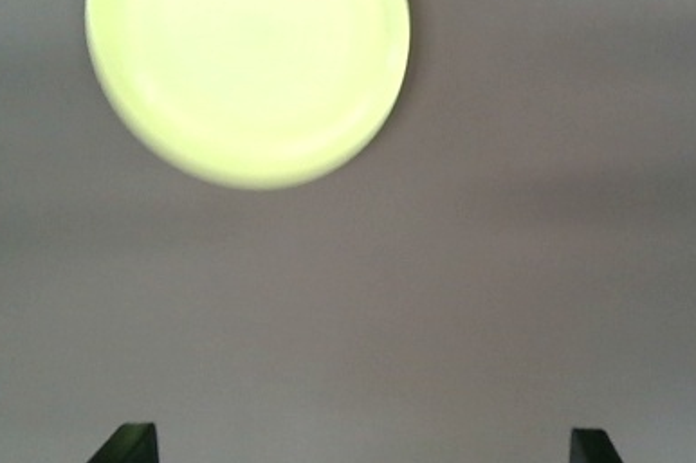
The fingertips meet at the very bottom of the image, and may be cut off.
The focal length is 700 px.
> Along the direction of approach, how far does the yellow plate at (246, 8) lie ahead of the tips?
26.5 cm
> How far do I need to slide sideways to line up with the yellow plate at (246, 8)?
left by 8.8 cm
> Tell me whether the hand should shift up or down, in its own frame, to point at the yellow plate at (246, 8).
up
